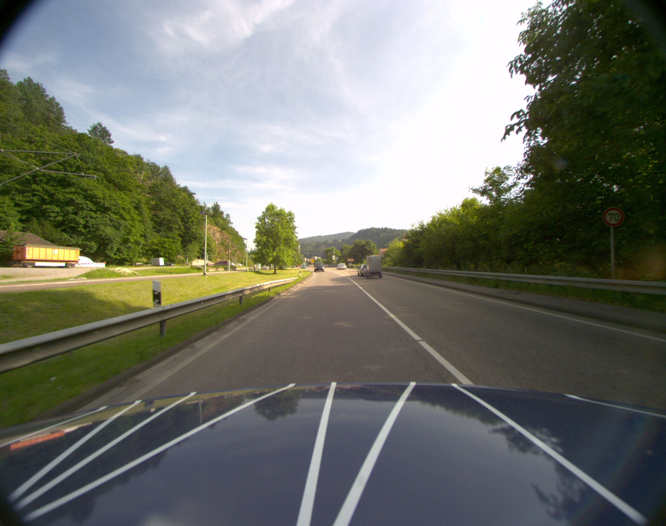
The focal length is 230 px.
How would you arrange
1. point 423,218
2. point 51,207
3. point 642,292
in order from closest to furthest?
point 642,292 < point 423,218 < point 51,207

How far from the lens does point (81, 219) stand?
50228 millimetres

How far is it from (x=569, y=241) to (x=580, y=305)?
4519 millimetres

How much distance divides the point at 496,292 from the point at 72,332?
14191mm

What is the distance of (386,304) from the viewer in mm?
9405

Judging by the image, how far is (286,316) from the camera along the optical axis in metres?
7.79

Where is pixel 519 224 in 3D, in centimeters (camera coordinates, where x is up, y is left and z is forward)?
(199, -895, 1128)

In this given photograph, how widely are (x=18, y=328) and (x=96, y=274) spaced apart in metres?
21.6

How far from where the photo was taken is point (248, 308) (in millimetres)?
8550

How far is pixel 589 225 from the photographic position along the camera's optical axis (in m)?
8.91

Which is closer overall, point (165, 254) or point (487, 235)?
point (487, 235)

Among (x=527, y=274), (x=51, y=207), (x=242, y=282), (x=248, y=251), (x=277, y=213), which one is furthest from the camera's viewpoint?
(x=51, y=207)

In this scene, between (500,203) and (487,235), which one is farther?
(487,235)

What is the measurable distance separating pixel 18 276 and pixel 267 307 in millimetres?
31077

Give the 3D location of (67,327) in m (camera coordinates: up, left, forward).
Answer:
(-1.44, 6.25, 5.48)

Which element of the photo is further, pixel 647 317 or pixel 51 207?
pixel 51 207

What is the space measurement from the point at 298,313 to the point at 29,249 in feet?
176

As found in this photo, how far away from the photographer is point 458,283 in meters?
14.7

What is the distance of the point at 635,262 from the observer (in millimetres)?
7973

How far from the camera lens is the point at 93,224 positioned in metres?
51.7

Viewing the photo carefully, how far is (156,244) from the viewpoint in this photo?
6802 cm

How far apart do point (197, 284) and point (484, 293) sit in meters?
15.1

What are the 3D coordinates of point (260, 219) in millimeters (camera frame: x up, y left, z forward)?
(7758, 12618, 39891)
